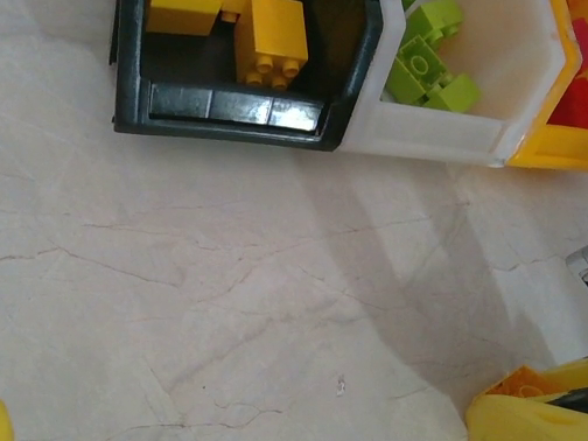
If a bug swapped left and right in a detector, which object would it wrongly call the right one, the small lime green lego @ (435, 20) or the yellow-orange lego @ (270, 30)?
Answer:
the yellow-orange lego
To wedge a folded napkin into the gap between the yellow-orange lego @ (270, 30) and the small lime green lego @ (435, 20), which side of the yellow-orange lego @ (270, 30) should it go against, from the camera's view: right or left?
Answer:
right
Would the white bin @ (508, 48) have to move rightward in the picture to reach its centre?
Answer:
no
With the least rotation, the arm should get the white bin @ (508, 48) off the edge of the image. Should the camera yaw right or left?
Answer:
left
